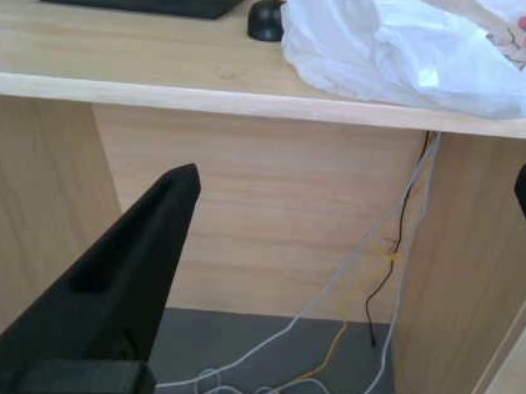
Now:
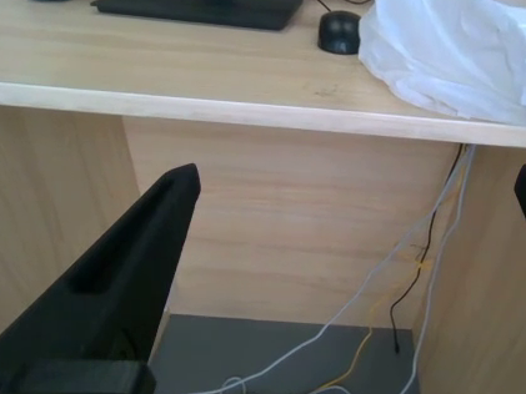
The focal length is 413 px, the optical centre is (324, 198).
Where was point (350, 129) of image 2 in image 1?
[247, 110]
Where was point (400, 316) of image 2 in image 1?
[376, 309]
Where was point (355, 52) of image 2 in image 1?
[279, 39]
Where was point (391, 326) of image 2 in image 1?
[367, 319]
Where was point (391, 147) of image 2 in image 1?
[357, 140]
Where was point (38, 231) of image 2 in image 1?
out of view
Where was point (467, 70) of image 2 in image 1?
[359, 52]
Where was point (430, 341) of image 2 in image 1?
[402, 334]
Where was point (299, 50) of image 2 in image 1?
[228, 38]
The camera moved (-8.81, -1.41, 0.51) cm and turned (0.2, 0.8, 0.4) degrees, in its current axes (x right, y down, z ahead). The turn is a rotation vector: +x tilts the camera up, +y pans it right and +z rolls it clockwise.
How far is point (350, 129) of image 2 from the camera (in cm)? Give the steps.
In image 1: (247, 110)
Lens distortion: small
Corrected for the turn = (247, 110) rotated by (-0.2, -0.8, -0.4) degrees = (240, 112)
Shift in x = 240 - 350 = -110 px
Pixels from centre = 240 - 324 = -84 px
Depth = (focal length * move right - pixels from centre * move ahead) / shift = (413 * (-8.81) - (-84) * 0.51) / (-110) = (-3638.53 - (-42.84)) / (-110) = -3595.69 / (-110) = 32.7 cm
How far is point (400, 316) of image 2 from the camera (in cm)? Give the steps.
In image 1: (376, 309)
Lens distortion: small
Corrected for the turn = (376, 309) rotated by (-0.2, -0.8, -0.4) degrees = (371, 310)
Shift in x = 371 - 400 = -29 px
Pixels from centre = 371 - 324 = 47 px
Depth = (focal length * move right - pixels from centre * move ahead) / shift = (413 * (-8.81) - 47 * 0.51) / (-29) = (-3638.53 - 23.97) / (-29) = -3662.5 / (-29) = 126.3 cm
